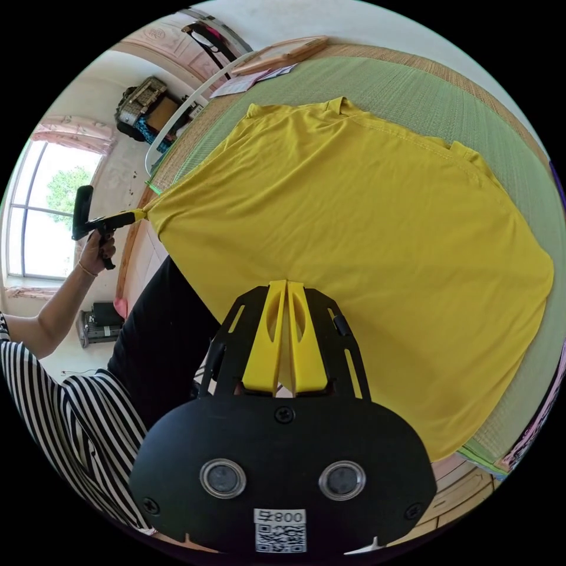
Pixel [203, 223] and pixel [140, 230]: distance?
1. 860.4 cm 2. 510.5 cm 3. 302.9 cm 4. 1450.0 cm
3

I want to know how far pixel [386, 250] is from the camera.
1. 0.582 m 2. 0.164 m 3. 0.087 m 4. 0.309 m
2

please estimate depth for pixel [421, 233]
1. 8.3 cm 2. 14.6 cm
2

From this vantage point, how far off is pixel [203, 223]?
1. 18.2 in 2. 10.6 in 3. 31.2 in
2

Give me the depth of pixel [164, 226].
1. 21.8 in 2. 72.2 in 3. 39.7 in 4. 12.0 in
4

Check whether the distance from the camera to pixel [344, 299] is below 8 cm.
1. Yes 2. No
2

